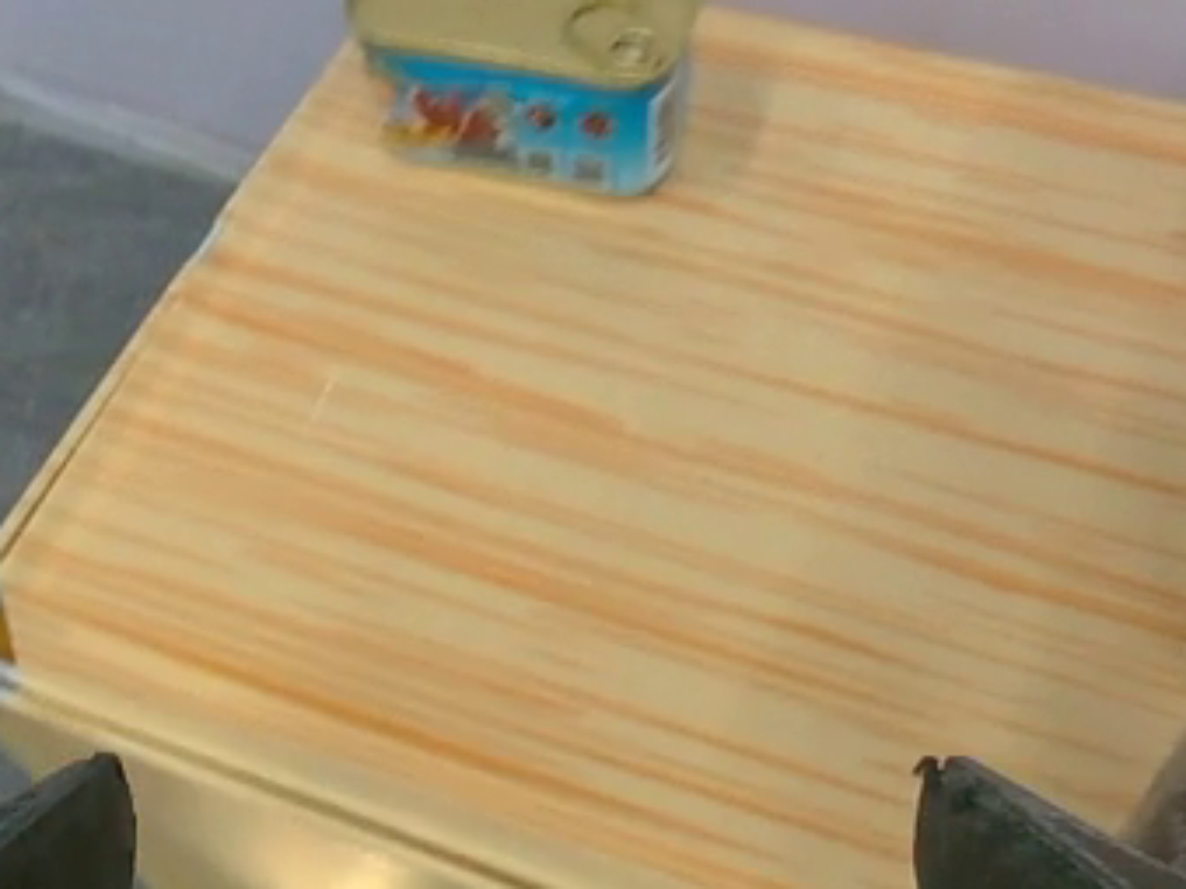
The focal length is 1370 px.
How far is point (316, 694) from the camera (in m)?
0.347
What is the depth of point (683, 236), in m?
0.413
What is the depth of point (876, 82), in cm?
43.3
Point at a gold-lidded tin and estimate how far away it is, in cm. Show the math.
Pixel: (523, 47)
Edge pixels: (351, 20), (688, 79)
Span in the image = sqrt((688 - 351)^2 + (79 - 20)^2) = 342 px
Real span ≈ 9.9 cm
Distance from the camera = focal length * real span / span in the image = 1370 * 9.9 / 342 = 39.7 cm
